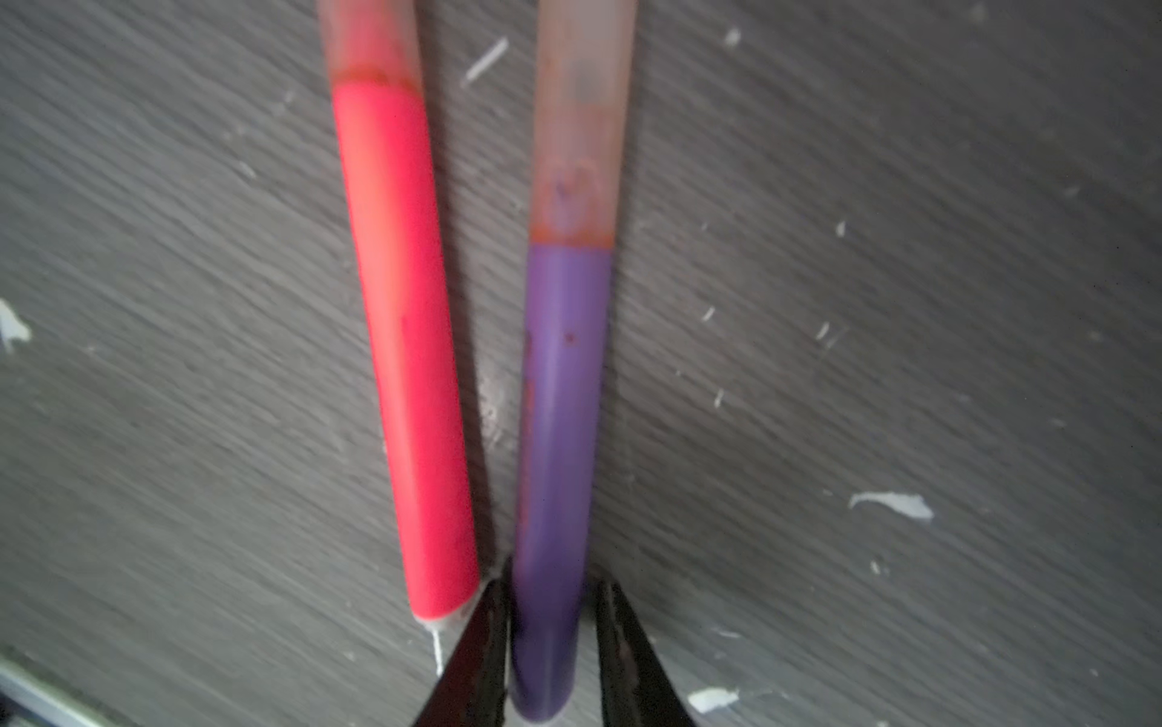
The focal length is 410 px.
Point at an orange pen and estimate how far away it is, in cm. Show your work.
Position in the image: (369, 28)
Endpoints: (366, 316), (448, 306)
Span in the image = sqrt((448 - 366)**2 + (316 - 306)**2) = 83 px
Real span ~ 1.4 cm
Depth = focal length * real span / span in the image = 410 * 1.4 / 83 = 6.9 cm
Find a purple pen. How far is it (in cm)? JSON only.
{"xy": [587, 28], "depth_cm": 6.1}
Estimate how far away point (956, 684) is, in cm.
9.0
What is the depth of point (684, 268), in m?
0.077
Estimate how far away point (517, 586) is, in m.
0.083
